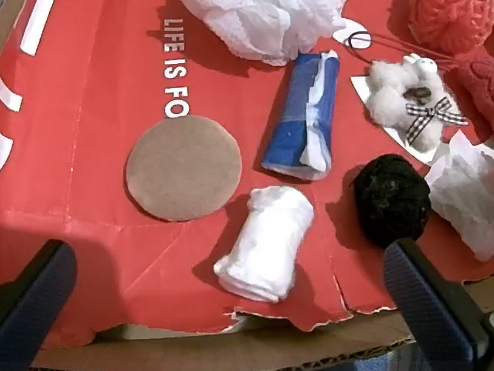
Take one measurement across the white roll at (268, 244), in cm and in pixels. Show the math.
Real span ≈ 4.9 cm
Edge pixels: (242, 296), (297, 189)
Span in the image = √((297 - 242)² + (296 - 189)²) = 120 px
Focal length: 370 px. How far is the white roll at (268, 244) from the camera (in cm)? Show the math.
Distance = focal length × real span / span in the image = 370 × 4.9 / 120 = 15.1 cm
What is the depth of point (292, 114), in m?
0.181
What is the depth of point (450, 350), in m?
0.062
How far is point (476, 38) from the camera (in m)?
0.203
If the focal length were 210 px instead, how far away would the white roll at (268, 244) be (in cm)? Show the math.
Distance = focal length × real span / span in the image = 210 × 4.9 / 120 = 8.6 cm
